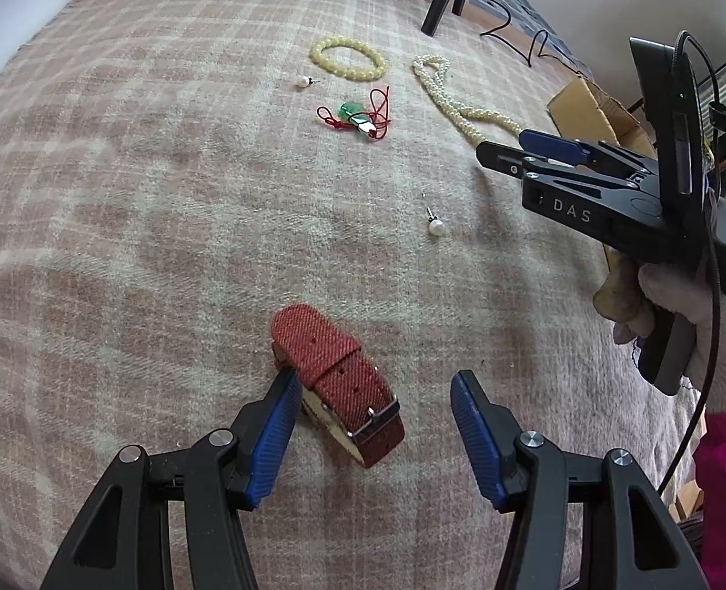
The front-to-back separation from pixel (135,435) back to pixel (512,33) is 0.26 m.
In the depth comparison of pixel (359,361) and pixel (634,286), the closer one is pixel (359,361).
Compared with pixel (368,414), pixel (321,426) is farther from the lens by 0.04 m.
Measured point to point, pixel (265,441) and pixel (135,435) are 0.08 m apart.
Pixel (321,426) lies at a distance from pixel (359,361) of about 0.05 m.
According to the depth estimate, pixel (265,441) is 0.08 m from the camera.
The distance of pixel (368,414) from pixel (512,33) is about 0.59 m.
